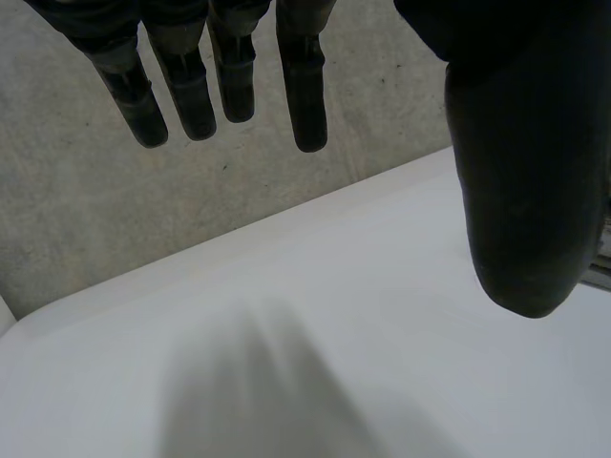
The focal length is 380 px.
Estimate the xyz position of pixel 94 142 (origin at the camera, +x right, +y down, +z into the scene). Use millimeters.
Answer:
(-303, -128, 531)

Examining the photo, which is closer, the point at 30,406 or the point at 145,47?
the point at 30,406

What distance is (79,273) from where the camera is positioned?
0.559 meters

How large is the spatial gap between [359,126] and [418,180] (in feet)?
0.535

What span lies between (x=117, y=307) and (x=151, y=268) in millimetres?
121

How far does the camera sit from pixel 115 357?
1.069ft

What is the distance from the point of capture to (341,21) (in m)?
0.609

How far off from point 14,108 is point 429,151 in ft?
2.148

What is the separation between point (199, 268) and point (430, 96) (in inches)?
20.20

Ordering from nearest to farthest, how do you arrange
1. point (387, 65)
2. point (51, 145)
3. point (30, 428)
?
1. point (30, 428)
2. point (51, 145)
3. point (387, 65)

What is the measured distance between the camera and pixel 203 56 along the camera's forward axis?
554 millimetres

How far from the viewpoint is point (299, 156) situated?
0.630 meters

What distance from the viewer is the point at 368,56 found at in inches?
25.01

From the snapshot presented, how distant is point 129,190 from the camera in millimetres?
558

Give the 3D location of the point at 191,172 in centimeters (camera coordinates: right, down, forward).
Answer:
(-17.8, -9.3, 58.1)

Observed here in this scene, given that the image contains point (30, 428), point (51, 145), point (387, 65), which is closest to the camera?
point (30, 428)

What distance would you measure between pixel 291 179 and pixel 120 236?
11.10 inches

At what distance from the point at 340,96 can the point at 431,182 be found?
8.84 inches

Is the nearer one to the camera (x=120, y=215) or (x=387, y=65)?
(x=120, y=215)

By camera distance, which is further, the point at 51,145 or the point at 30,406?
the point at 51,145

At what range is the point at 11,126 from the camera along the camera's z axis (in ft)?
1.629

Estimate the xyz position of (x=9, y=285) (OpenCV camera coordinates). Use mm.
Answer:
(-426, 77, 532)

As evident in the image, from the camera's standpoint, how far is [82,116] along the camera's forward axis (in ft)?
1.708
